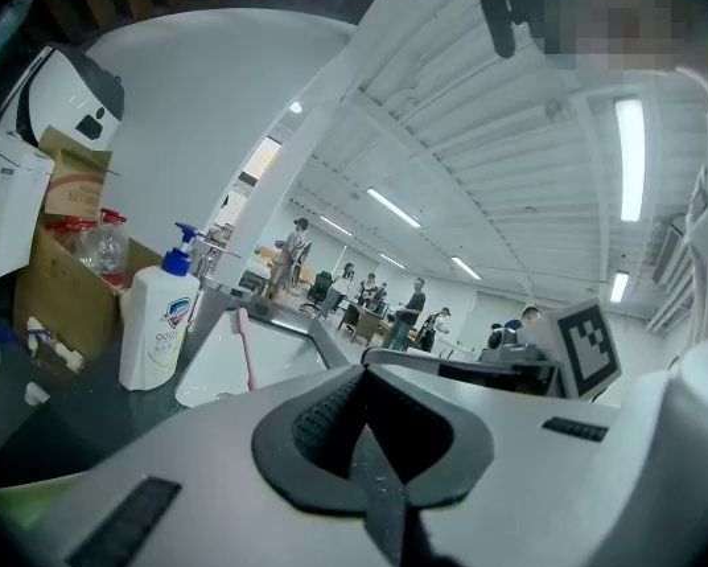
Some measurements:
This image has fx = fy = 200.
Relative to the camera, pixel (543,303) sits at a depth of 3.35m.
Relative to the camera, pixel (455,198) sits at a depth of 2.25m.
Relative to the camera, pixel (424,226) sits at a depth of 3.73m.
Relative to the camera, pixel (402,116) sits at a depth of 1.63m.
